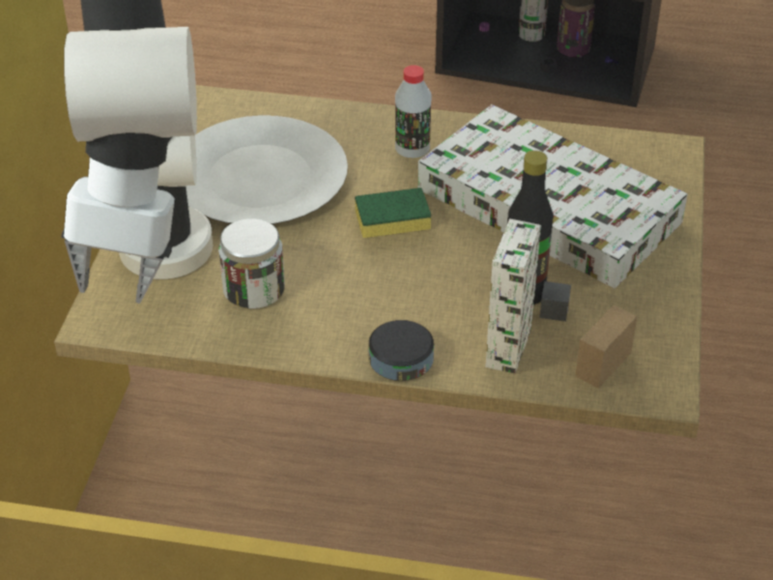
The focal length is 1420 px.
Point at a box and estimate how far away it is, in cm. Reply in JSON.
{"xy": [580, 190], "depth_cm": 202.4}
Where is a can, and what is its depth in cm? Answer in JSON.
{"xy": [401, 350], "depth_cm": 181.7}
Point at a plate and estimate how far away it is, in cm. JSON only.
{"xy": [265, 169], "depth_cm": 214.3}
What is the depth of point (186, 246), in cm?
196.6
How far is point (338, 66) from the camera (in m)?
3.678
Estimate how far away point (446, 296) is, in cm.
194.3
